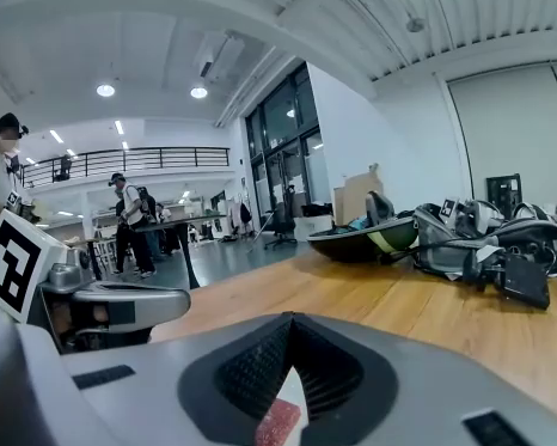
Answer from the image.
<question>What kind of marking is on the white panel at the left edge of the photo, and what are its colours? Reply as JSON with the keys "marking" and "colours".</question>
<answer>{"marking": "square block-pattern marker", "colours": ["black", "white"]}</answer>
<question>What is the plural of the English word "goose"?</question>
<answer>Geese</answer>
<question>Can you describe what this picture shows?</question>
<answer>A wide-angle view from a gripper over a wooden table with a pile of gear on it, in a large white-walled indoor space with people and a railed upper level in the background.</answer>
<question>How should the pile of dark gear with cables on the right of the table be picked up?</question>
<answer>Gently, without tugging the cables</answer>
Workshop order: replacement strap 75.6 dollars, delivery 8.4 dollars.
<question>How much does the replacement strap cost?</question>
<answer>The replacement strap costs 75.6 dollars.</answer>
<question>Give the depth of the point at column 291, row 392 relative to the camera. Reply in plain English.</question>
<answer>The camera is 0.5 ft from the point at column 291, row 392.</answer>
